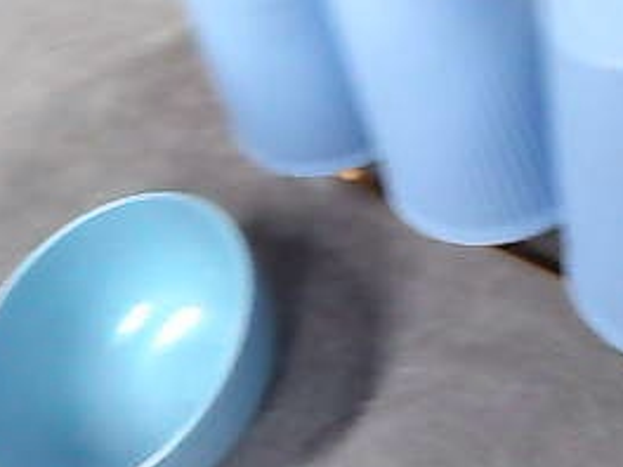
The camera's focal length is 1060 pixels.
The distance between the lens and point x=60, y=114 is 0.561m.
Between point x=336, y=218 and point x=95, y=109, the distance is 0.176m.
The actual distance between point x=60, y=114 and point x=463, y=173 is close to 0.301m.
